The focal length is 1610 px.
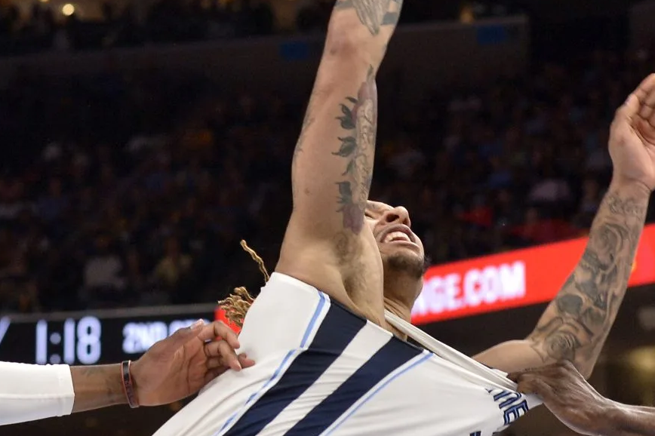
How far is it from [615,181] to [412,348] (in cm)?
130

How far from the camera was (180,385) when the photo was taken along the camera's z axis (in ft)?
13.3

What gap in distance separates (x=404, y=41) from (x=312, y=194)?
79.7 feet

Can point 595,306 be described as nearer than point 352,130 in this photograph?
No

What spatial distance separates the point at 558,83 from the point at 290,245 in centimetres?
2194

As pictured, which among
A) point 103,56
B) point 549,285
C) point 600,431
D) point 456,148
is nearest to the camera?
point 600,431

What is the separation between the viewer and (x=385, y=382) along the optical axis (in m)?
3.86

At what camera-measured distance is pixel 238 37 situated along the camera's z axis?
28521 mm

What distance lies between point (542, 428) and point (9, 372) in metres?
20.4

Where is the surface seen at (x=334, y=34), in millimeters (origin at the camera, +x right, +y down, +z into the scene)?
(18, -452, 3960)

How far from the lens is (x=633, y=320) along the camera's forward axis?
22861 mm

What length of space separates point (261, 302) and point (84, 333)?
18.0 meters

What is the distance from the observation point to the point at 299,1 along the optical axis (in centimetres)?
3147

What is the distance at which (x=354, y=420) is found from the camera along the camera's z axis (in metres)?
3.82

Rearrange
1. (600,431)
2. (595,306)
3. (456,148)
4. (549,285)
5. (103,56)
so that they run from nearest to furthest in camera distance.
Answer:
(600,431)
(595,306)
(549,285)
(456,148)
(103,56)

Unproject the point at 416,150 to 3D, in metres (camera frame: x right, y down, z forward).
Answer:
(1.40, -1.06, 25.14)

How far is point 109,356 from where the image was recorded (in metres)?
21.4

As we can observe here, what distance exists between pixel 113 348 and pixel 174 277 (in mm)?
1966

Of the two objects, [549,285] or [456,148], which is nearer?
[549,285]

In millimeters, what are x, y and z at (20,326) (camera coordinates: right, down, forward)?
(-4137, 1459, 21940)

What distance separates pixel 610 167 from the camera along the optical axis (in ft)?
73.9

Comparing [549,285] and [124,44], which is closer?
[549,285]

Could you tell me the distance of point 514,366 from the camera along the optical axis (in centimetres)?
426
